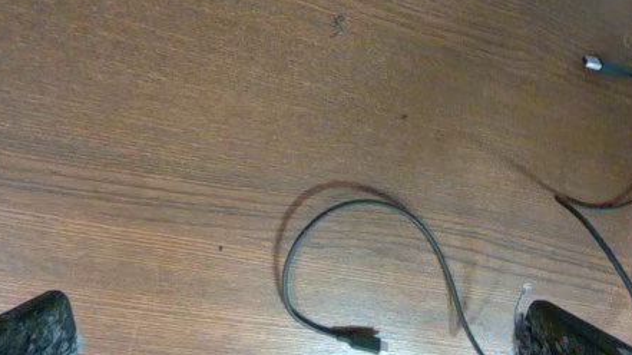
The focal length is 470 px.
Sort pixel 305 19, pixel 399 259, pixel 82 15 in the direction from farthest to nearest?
pixel 399 259, pixel 305 19, pixel 82 15

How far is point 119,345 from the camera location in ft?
1.05

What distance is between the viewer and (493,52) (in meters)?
0.37

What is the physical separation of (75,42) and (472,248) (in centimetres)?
33.3

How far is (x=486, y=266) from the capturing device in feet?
1.30

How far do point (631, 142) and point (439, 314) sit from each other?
0.24 meters

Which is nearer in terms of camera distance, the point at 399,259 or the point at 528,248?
the point at 399,259

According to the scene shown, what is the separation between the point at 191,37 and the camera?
0.31 metres

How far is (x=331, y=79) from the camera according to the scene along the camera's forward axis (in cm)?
33.9

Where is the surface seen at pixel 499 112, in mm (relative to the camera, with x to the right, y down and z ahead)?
(150, -54, 381)

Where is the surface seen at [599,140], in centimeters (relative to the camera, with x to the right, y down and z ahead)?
(25.1, -3.3, 41.2)

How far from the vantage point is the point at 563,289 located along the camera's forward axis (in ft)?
1.38

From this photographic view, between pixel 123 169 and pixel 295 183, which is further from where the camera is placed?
pixel 295 183

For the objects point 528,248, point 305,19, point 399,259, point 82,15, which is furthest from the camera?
point 528,248

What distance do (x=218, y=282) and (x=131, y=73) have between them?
15.6 centimetres

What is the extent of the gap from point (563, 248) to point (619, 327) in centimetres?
10.7

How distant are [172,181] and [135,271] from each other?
0.218 feet

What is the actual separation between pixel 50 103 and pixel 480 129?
315 millimetres

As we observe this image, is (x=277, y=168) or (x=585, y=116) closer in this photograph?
(x=277, y=168)

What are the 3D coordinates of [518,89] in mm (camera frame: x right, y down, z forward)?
(167, -73, 383)

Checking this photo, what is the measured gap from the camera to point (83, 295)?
1.018 feet

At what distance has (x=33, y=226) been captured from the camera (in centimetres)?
29.6

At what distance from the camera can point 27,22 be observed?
280 mm
